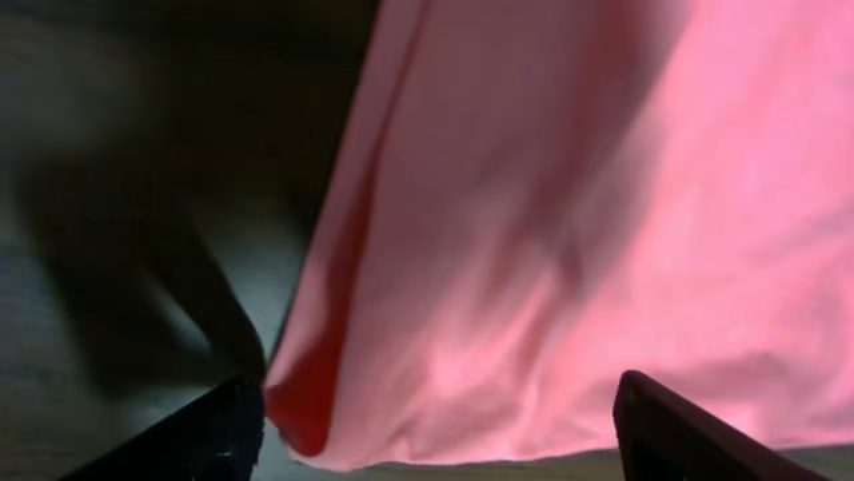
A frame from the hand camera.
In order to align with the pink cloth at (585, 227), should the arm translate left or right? Right
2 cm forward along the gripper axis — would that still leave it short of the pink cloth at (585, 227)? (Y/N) Y
